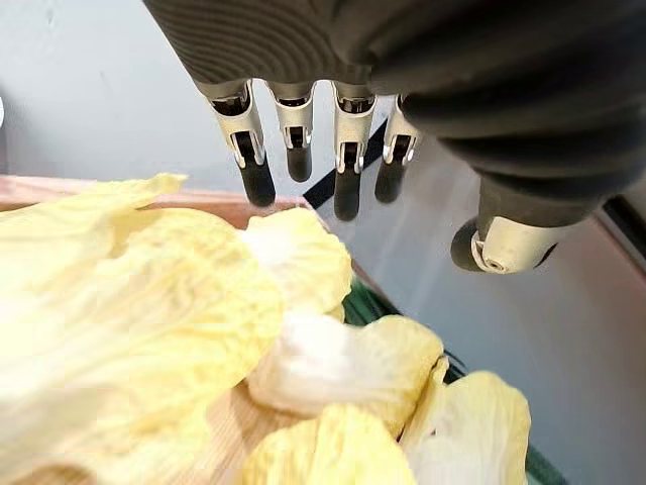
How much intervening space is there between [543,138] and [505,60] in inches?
0.76

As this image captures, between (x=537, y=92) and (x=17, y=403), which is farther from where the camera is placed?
(x=17, y=403)

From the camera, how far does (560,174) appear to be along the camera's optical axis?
6.1 cm

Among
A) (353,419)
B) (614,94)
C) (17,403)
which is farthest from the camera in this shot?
(353,419)

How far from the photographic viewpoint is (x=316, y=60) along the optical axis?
0.245ft

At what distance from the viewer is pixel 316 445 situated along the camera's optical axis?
137 millimetres

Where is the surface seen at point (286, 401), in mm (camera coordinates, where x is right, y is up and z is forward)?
(-27, -89, 182)

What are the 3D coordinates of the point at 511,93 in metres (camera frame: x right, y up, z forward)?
(0.031, 0.027, 0.053)

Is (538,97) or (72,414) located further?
(72,414)

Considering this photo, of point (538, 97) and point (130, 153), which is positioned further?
point (130, 153)

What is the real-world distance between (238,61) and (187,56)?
14 millimetres

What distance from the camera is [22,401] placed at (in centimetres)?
11.0

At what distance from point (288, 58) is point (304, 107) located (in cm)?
7.0

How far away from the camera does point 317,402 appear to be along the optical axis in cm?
18.0

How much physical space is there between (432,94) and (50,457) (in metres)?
0.167

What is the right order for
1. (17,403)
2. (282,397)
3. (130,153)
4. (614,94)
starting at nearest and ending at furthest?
(614,94), (17,403), (282,397), (130,153)

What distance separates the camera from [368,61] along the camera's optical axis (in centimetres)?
6.1

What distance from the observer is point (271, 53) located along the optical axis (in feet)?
0.241

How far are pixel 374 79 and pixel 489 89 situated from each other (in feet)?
0.076

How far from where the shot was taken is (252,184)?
0.529 ft

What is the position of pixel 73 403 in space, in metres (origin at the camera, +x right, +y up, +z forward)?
(-0.100, -0.058, 0.117)

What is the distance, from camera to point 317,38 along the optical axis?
0.068 metres
